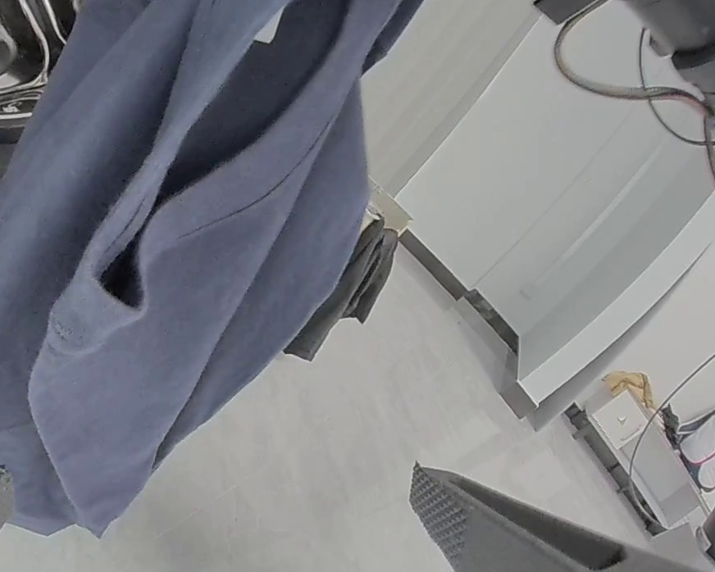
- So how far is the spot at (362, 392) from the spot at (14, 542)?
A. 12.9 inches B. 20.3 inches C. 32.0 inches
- C
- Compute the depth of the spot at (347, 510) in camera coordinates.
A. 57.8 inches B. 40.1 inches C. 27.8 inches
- C
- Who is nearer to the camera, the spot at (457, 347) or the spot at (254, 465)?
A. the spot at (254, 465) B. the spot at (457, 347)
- A
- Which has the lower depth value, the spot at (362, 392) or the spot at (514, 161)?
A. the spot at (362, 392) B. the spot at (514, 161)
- A
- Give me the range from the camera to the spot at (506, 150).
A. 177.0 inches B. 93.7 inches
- B
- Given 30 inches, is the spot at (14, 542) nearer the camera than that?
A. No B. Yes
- B
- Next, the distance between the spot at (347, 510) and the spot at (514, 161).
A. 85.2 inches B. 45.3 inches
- A
